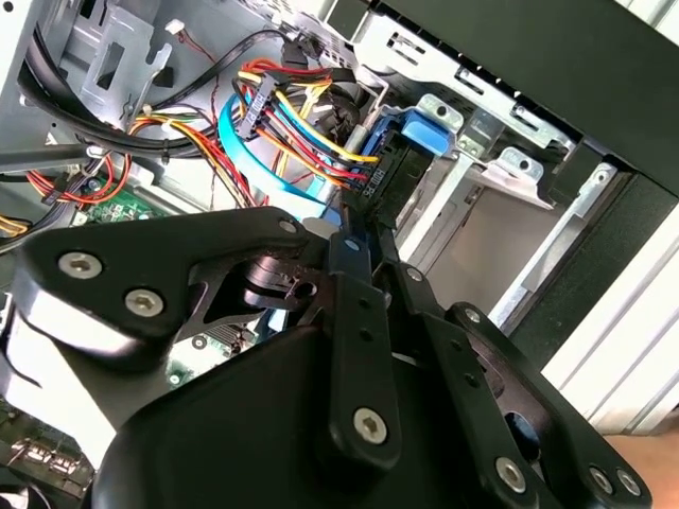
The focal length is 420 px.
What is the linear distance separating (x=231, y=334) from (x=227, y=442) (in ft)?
0.926

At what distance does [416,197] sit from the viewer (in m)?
0.170

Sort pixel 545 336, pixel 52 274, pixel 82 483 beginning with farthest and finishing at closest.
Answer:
pixel 82 483
pixel 545 336
pixel 52 274

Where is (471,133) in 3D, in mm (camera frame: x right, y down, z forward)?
(50, -45, 157)

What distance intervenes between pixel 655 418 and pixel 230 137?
446mm

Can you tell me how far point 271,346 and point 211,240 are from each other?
28 millimetres

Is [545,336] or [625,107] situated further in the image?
[545,336]

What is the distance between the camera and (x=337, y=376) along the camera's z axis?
7.0cm

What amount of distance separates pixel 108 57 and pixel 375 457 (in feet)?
0.891

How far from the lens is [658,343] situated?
0.359 m

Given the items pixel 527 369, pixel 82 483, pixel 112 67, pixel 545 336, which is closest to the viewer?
pixel 527 369

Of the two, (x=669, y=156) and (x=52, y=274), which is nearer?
(x=52, y=274)

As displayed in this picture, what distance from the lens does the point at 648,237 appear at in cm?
14.5

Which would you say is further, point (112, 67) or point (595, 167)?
point (112, 67)

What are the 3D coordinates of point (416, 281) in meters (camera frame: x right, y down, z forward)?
(0.024, 0.009, 0.128)

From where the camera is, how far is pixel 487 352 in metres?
0.111

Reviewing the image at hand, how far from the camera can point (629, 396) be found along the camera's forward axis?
373 mm

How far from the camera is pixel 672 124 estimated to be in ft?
0.446

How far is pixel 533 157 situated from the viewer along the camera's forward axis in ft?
0.510

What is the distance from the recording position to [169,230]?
0.087m

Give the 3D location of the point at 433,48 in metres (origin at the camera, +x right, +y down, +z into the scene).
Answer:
(0.031, -0.066, 0.135)

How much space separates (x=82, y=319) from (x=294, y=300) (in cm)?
5.8

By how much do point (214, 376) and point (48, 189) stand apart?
0.269 m
